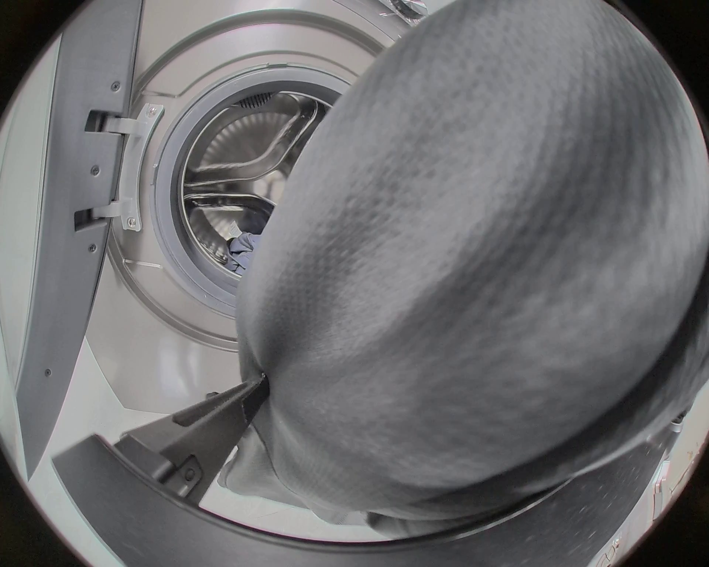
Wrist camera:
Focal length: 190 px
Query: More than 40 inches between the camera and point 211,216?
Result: no
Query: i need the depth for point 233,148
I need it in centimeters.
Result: 33.0 centimeters
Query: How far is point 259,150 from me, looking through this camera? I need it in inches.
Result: 14.0 inches
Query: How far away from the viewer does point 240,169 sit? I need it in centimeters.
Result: 35.7 centimeters
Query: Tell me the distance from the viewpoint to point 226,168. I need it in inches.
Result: 13.6 inches
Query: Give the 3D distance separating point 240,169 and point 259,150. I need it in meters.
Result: 0.063 meters
